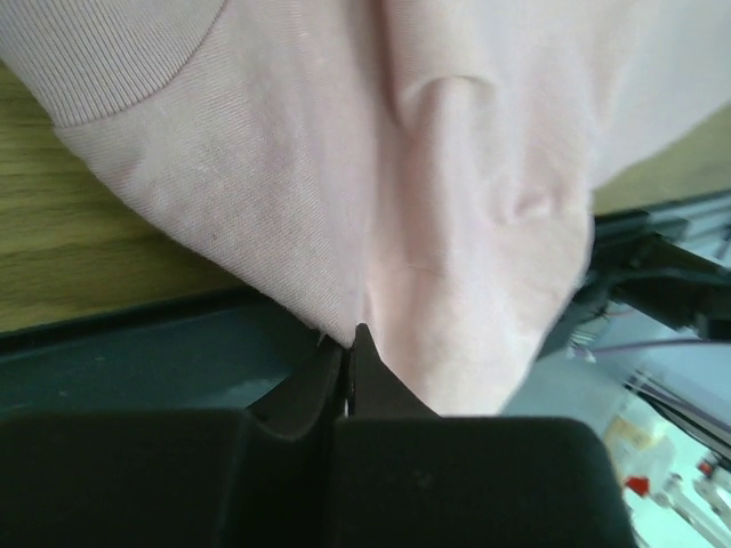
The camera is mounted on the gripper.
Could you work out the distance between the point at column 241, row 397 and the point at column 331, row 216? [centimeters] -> 9.0 cm
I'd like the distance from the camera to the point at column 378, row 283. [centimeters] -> 18.8 cm
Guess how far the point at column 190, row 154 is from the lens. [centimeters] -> 11.5 cm
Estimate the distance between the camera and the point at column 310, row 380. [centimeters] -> 9.6 cm
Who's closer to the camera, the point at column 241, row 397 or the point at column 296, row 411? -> the point at column 296, row 411
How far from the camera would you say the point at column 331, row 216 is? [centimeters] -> 14.6 cm
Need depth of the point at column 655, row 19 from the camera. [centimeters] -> 22.7 cm
